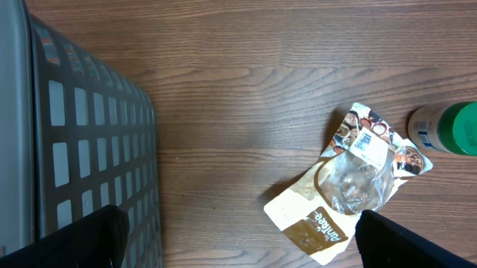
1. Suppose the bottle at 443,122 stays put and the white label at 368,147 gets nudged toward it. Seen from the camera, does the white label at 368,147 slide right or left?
right
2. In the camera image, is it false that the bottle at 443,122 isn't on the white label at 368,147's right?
yes
